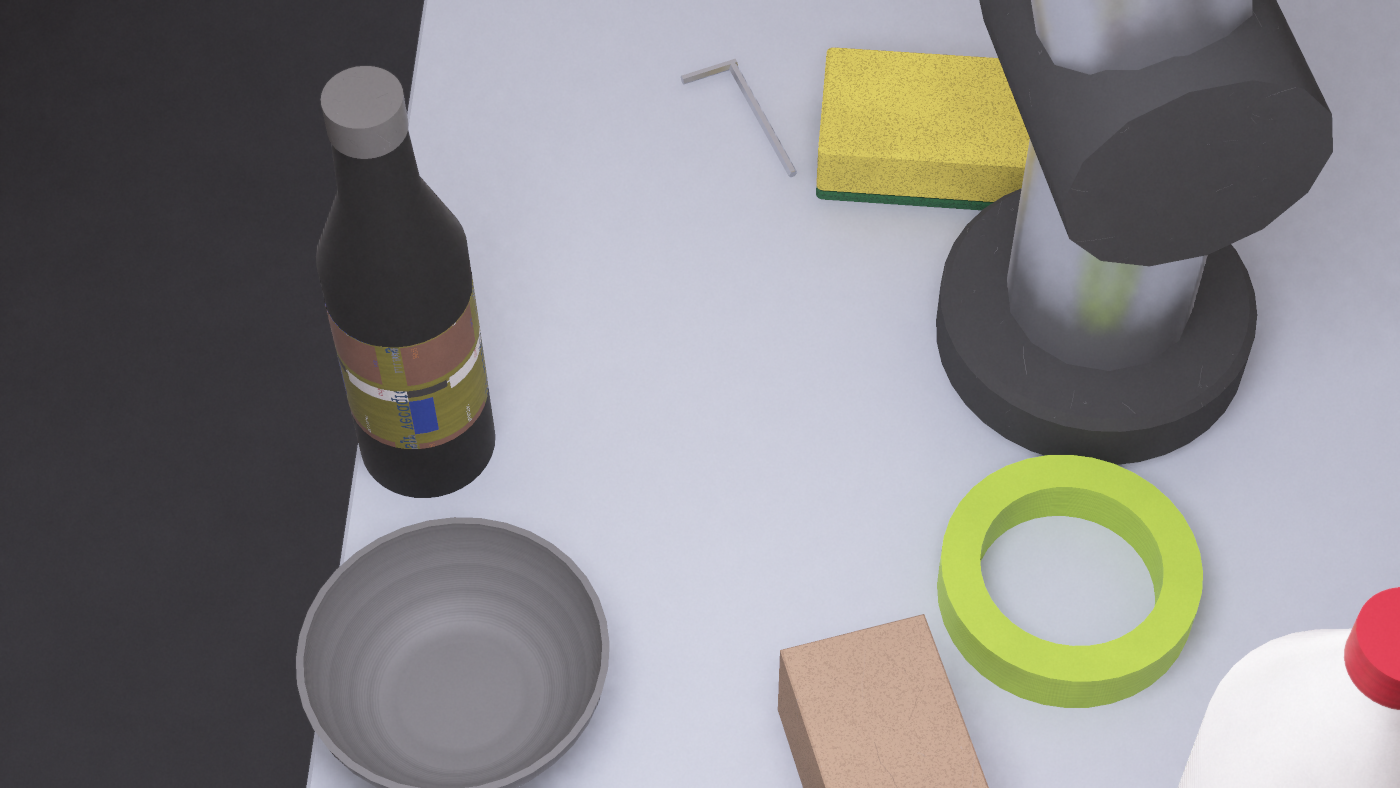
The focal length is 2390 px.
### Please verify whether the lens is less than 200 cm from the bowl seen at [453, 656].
Yep.

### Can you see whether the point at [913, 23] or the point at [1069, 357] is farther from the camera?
The point at [913, 23].

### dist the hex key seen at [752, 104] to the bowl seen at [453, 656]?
Approximately 32.6 cm.

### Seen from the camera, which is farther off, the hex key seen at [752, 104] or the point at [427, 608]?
The hex key seen at [752, 104].

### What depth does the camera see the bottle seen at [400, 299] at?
Approximately 92.7 cm.

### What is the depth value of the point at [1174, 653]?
Approximately 98.5 cm.

